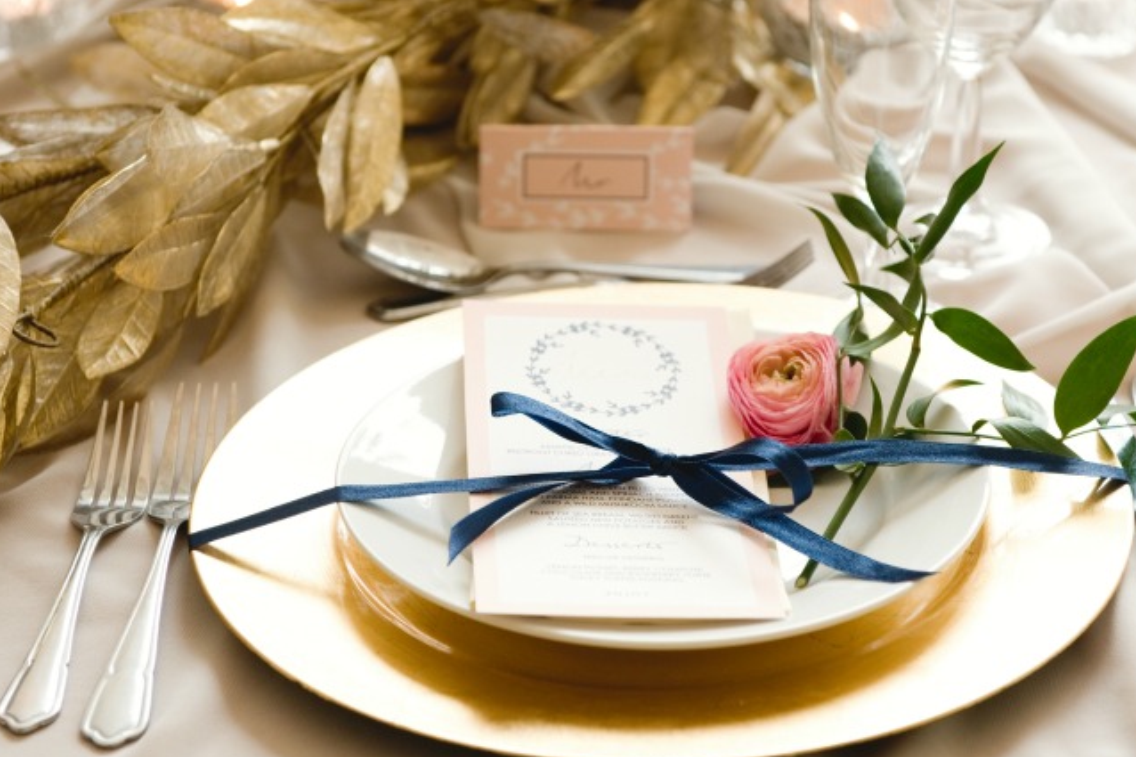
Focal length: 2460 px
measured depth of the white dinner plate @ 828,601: 0.82 m
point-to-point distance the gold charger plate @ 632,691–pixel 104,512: 0.23 m
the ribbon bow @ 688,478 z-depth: 0.87 m
